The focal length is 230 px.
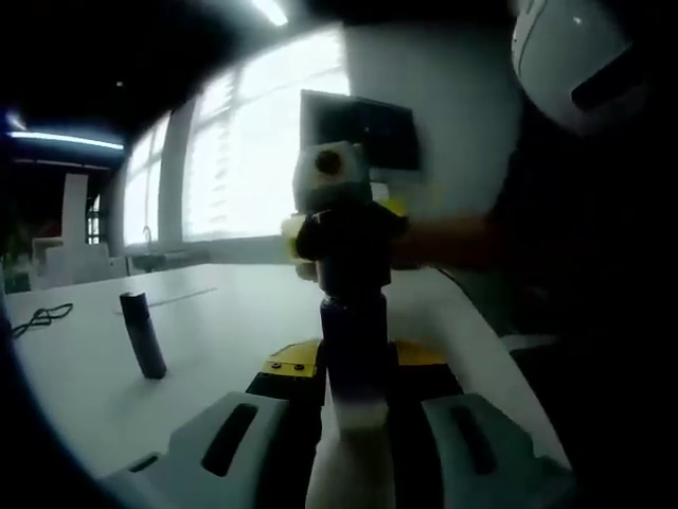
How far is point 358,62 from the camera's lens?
1240 mm

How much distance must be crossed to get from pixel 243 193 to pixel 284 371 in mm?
1723

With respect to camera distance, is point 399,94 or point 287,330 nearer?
point 287,330

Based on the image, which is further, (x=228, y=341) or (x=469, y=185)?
(x=469, y=185)

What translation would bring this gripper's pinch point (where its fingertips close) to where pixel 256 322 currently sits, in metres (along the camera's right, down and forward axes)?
(-0.129, 0.063, 0.177)

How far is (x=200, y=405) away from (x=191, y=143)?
8.491 ft

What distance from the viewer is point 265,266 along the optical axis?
95.7 cm

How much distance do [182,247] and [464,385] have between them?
2.436m

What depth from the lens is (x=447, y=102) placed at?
1064 mm

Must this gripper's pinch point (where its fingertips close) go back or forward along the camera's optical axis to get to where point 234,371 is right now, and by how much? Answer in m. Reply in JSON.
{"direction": "forward", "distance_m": 0.044}

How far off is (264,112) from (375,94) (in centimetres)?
90.1

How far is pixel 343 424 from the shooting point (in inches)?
3.94

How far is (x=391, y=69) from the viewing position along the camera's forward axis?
1165 mm

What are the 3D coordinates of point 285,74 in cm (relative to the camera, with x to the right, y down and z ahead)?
(-50.7, -144.5, 143.9)

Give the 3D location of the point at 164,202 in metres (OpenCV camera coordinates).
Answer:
(-2.114, -0.515, 1.955)

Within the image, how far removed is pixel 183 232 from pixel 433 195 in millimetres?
2213

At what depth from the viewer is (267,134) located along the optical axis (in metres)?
1.487

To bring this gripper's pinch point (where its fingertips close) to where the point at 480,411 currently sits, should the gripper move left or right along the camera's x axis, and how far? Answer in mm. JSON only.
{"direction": "right", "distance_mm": 44}

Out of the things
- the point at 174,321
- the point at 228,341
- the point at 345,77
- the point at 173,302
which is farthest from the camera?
the point at 345,77

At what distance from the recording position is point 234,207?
1.593 metres

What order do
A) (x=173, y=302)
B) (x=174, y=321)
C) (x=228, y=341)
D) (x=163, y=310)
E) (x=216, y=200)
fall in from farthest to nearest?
(x=216, y=200)
(x=173, y=302)
(x=163, y=310)
(x=174, y=321)
(x=228, y=341)

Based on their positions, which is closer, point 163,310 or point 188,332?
point 188,332

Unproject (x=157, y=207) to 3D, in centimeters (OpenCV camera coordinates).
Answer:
(-233.8, -48.1, 202.6)

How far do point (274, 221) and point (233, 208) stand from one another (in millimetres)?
432

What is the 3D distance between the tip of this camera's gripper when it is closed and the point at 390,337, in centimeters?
13.8

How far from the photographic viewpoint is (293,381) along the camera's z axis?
0.252ft

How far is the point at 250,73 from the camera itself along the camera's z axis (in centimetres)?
155.8
